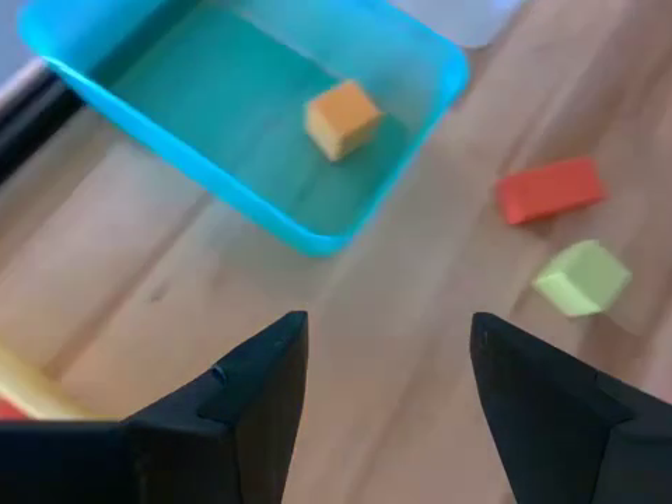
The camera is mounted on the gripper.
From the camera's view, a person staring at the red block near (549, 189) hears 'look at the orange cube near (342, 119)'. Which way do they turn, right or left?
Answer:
left
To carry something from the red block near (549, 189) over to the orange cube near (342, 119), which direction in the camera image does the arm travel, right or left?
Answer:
left
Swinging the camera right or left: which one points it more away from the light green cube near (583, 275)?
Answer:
left
